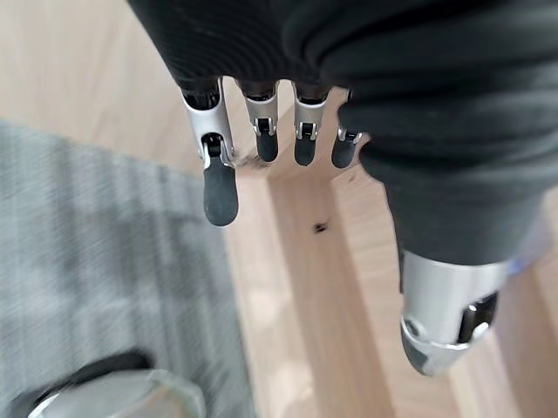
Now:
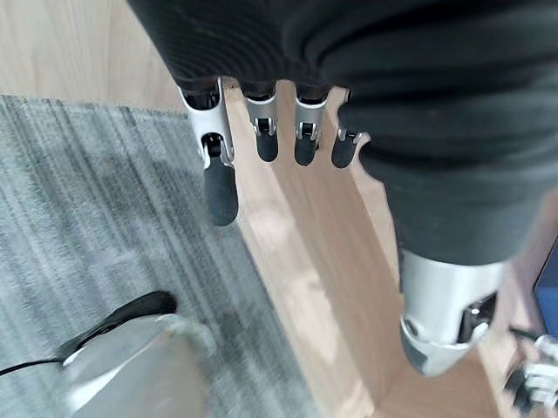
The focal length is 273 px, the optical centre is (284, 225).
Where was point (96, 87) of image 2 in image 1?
[142, 147]
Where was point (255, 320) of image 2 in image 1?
[231, 404]
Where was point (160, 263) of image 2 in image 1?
[148, 319]
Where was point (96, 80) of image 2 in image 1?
[144, 142]
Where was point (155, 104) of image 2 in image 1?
[188, 169]
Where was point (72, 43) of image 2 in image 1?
[134, 112]
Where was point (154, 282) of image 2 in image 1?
[136, 339]
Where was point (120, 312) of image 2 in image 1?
[91, 366]
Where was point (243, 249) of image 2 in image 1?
[235, 319]
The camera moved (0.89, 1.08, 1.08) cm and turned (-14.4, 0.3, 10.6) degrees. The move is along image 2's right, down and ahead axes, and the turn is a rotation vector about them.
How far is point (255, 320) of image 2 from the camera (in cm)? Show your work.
In image 1: (231, 404)
Lens distortion: small
With the camera's turn undone = (231, 404) rotated by (14.4, -0.3, -10.6) degrees = (260, 324)
Parallax in x = 260 − 255 = 5 px, too small to triangulate
Estimated depth ≈ 60.6 cm
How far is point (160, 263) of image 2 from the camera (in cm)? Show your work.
In image 1: (148, 319)
Lens distortion: small
With the camera's turn undone = (148, 319) rotated by (14.4, -0.3, -10.6) degrees = (167, 269)
Parallax in x = 167 − 160 = 7 px, too small to triangulate
Estimated depth ≈ 52.1 cm
